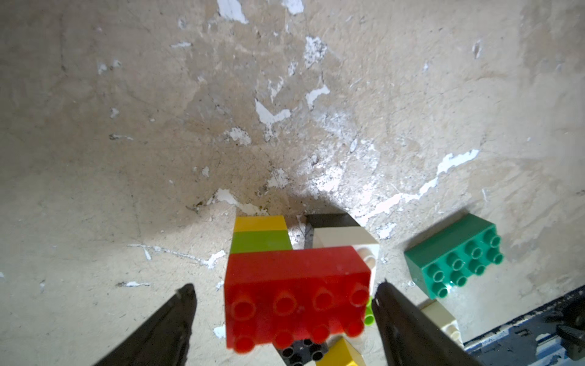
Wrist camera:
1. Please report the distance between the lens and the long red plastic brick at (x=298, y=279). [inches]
~3.3 inches
